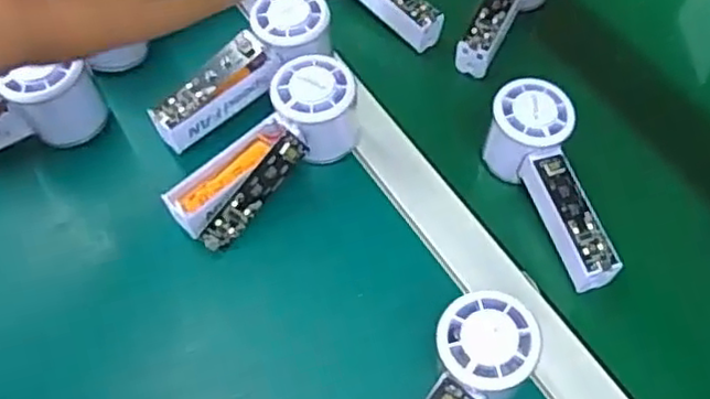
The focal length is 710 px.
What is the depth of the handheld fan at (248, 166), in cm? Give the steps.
Endpoints: (188, 236), (352, 73)
Real size ~ 15.8 cm
Apparent size = sqrt((352 - 188)**2 + (236 - 73)**2) = 231 px
Depth = focal length * real size / apparent size = 710 * 15.8 / 231 = 48.6 cm
